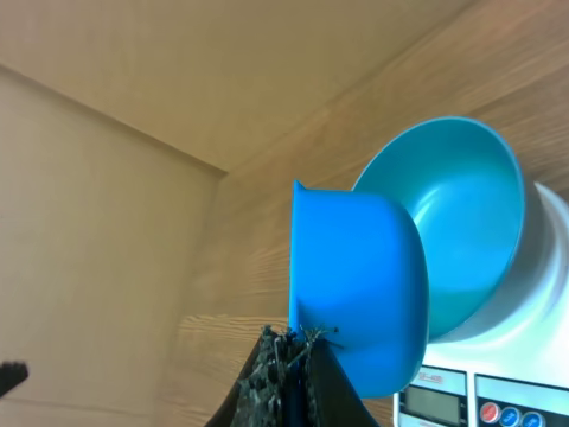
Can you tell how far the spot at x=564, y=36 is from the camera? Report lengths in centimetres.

32.9 centimetres from the camera.

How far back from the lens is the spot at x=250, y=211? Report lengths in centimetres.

80.7 centimetres or so.

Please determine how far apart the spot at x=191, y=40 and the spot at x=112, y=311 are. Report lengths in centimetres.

Roughly 59.7 centimetres.

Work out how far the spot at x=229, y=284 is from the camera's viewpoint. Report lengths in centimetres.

Depth: 77.1 centimetres.

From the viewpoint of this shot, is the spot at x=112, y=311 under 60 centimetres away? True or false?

false

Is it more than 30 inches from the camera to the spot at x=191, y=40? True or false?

false

